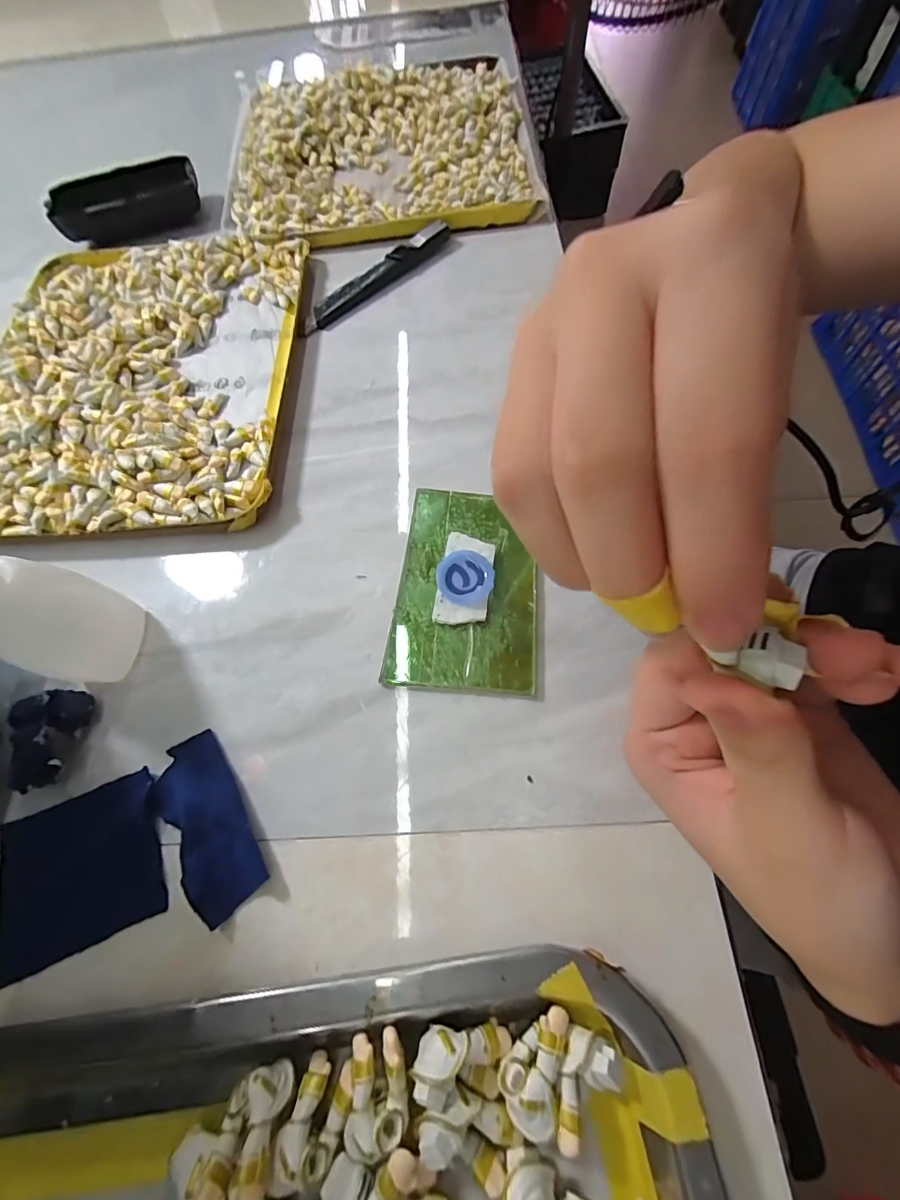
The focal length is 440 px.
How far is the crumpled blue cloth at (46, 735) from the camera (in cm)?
19.1
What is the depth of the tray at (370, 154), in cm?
35.3
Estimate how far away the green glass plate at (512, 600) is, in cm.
21.7
